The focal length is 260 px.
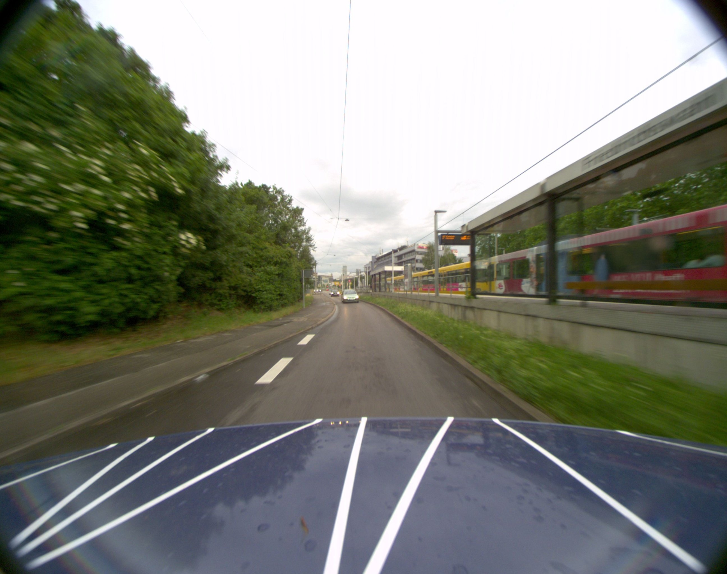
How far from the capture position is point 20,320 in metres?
4.96

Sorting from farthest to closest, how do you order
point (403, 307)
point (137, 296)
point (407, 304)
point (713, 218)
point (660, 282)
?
point (407, 304), point (403, 307), point (660, 282), point (713, 218), point (137, 296)

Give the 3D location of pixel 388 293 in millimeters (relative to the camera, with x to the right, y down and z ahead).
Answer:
(2292, 332, 25067)

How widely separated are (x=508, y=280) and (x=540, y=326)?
11581mm

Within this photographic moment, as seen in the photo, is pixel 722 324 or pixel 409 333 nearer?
pixel 722 324

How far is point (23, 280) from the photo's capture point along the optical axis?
15.5 ft

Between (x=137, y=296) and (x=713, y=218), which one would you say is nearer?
(x=137, y=296)

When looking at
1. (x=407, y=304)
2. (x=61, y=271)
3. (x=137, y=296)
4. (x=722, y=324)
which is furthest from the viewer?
(x=407, y=304)

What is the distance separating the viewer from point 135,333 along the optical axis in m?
7.19

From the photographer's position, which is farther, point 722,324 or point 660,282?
point 660,282

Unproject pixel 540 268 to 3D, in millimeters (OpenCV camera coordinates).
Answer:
(9127, -1091, 13250)

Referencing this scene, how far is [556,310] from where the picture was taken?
518 cm

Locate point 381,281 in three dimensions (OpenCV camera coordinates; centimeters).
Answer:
(196, -91, 2944)

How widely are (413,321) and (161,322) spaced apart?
28.3ft

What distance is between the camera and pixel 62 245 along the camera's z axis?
4.82m

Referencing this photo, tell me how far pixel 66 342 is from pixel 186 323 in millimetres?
3272

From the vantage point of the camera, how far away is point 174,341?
7400 millimetres

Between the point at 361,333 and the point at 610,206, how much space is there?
34.0m

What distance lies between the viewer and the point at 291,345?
305 inches

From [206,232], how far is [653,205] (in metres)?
37.3

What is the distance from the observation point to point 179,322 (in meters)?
8.91

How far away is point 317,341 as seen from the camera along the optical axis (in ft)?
27.1

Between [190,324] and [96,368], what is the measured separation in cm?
375
